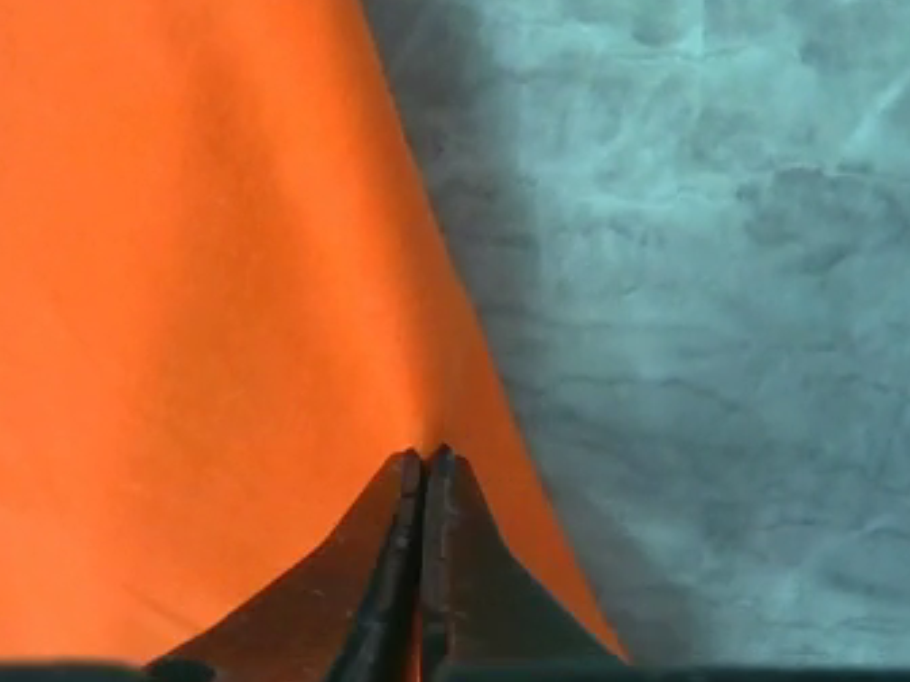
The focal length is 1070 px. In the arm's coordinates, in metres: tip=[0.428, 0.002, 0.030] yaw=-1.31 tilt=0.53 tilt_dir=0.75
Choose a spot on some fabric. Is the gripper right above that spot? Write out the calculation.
Fabric: at (20, 296)
Where the gripper would land: (458, 428)
Offset right in the picture: about -0.074 m
Offset up in the picture: about 0.015 m
Picture right, in the arm's axes = (cos(yaw), sin(yaw)) = (cos(-1.31), sin(-1.31)) = (0.258, -0.966)
Picture up, in the arm's axes = (-sin(yaw), cos(yaw)) = (0.966, 0.258)
Move = offset right * picture right + offset up * picture up = -0.074 * (0.258, -0.966) + 0.015 * (0.966, 0.258) = (-0.005, 0.075) m
Goal = tip + move = (0.428, 0.002) + (-0.005, 0.075) = (0.423, 0.077) m
Distance to move = sqrt((-0.005)^2 + 0.075^2) = 0.075 m
Lined up (within 0.02 m)? 0.075 >= 0.02, so no
